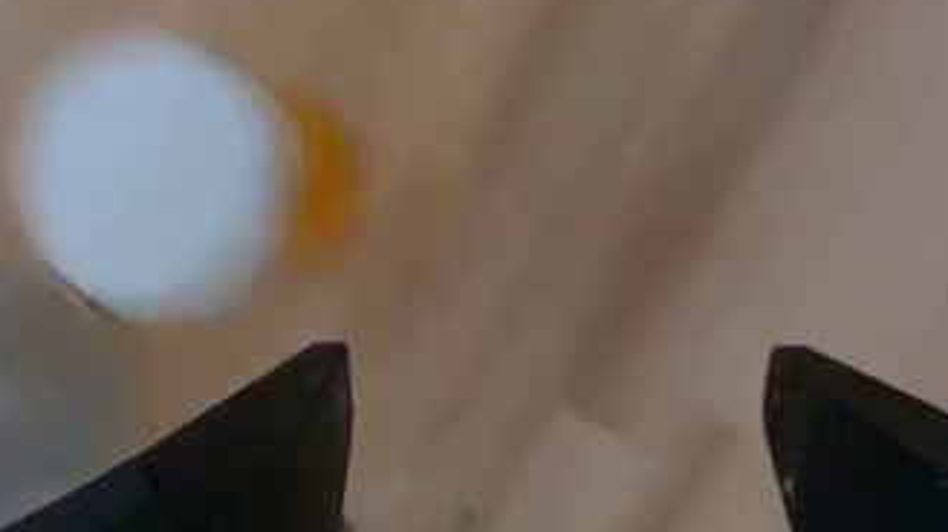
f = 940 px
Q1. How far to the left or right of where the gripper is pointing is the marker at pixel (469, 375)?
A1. Not in this picture

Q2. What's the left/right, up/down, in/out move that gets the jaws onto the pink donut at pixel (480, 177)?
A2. Not found

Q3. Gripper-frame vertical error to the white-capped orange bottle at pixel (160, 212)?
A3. Up by 0.8 centimeters

